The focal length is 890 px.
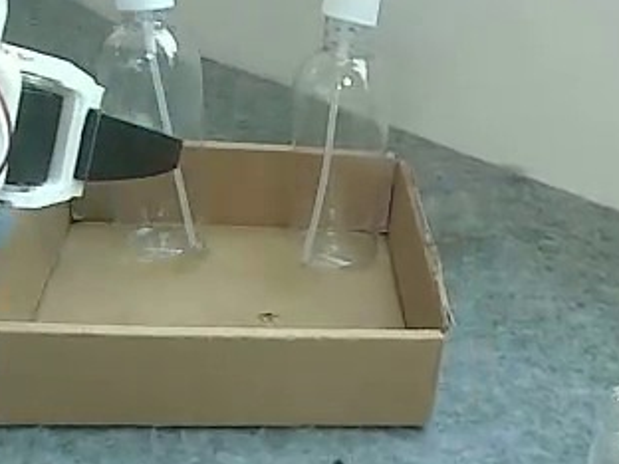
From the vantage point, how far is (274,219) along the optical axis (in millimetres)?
426

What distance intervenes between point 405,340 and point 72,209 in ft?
0.623

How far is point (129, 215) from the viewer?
0.419m

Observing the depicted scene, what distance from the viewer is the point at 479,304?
383mm

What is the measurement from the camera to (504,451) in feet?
0.992

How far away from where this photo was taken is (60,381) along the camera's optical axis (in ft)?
0.950

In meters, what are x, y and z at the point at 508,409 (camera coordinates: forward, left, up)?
(0.322, -0.074, -0.066)

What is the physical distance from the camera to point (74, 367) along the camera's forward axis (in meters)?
0.287

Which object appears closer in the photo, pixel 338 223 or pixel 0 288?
pixel 0 288

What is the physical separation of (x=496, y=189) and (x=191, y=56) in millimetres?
191

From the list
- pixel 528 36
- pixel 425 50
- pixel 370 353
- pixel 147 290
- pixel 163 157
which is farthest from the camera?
pixel 425 50

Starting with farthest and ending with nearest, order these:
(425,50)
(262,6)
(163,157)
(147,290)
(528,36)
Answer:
1. (262,6)
2. (425,50)
3. (528,36)
4. (147,290)
5. (163,157)

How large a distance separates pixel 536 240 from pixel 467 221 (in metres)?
0.037

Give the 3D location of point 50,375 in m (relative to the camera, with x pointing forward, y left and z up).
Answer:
(0.289, 0.080, -0.045)

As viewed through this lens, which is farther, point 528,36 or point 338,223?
point 528,36

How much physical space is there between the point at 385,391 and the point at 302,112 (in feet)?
0.432

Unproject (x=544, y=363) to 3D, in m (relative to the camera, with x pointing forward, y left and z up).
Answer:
(0.349, -0.094, -0.053)

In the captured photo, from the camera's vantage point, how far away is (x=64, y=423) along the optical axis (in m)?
0.300

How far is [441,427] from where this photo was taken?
31.2 cm

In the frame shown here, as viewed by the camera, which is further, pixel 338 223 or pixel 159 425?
pixel 338 223

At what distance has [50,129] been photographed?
0.995 ft

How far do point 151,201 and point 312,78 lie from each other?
0.322 feet
